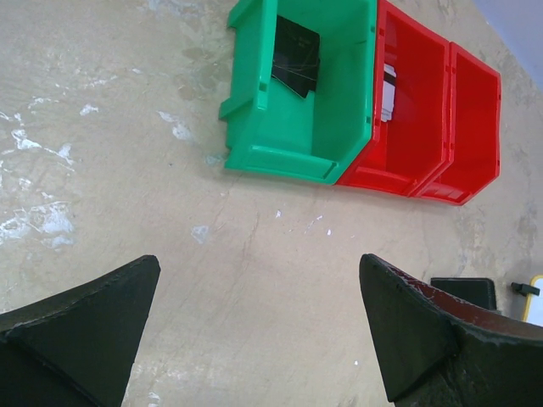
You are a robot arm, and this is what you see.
Q: Measure the surface at 93,315 to the surface at 460,289, straight line.
A: 444 mm.
Q: How far into the scene is the surface at 460,289, counting from the camera?
A: 421 mm.
Q: Depth of the surface at 189,97 from the viewer?
A: 296 mm.
Q: Length of the straight line joining the surface at 120,163 and the surface at 37,139?
A: 57 mm.
Q: How far away does the surface at 120,163 sit from the point where this was shot?
A: 265 mm.
